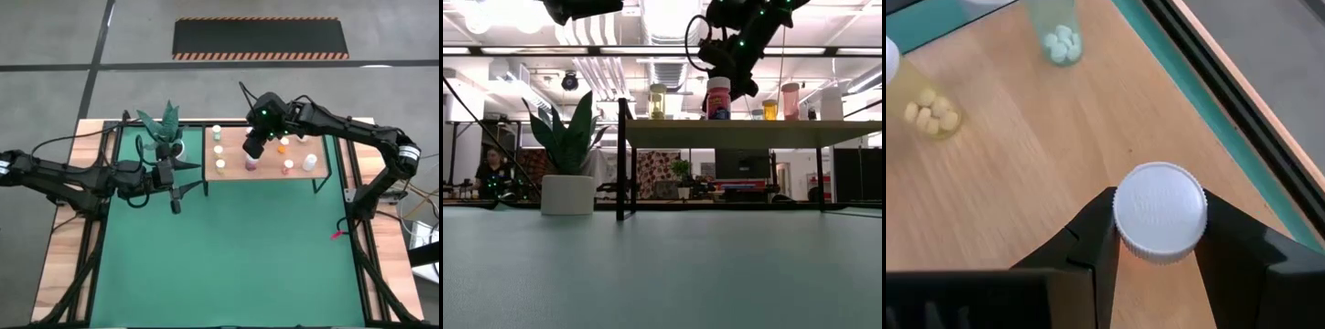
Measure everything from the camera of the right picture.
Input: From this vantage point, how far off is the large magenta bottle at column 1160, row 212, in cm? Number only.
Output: 7.8
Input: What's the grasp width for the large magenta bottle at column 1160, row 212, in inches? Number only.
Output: 0.9
